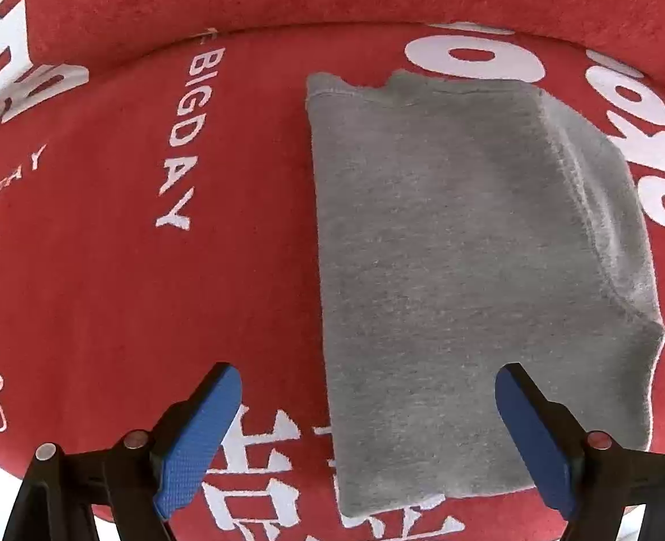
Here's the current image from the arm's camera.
The camera's distance to point column 516, row 139 comes out to 0.18 metres.
The real-world distance between point column 289, row 180 and point column 516, row 139 is approximately 0.15 metres.
From the lens, point column 649, row 326 is about 0.15 metres away.
Seen from the camera, point column 116, row 54 lies at a depth of 0.27 metres.
Relative to the camera, point column 165, row 122 sits at a depth of 0.26 metres.
From the look of it, point column 452, row 157 is 0.19 metres from the camera.
Taking point column 470, row 396 as the reference, point column 289, row 180 is farther away by 0.07 metres.
